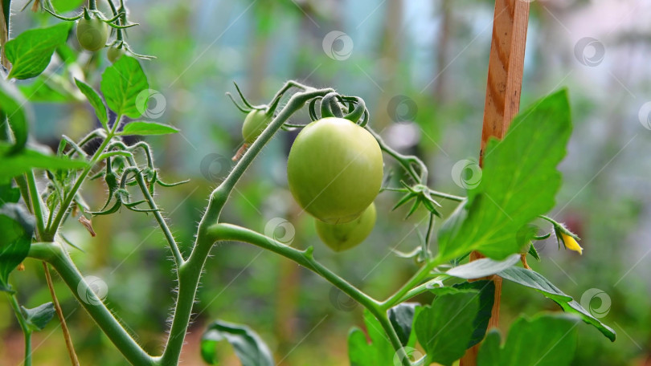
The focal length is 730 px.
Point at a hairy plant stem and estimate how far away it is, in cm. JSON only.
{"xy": [76, 186], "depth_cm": 28.2}
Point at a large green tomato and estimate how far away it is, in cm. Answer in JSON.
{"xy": [334, 169], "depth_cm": 28.4}
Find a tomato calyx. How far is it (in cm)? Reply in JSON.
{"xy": [418, 199], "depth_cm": 32.7}
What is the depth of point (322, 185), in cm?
28.7
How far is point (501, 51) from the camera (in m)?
0.31
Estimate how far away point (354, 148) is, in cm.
28.5
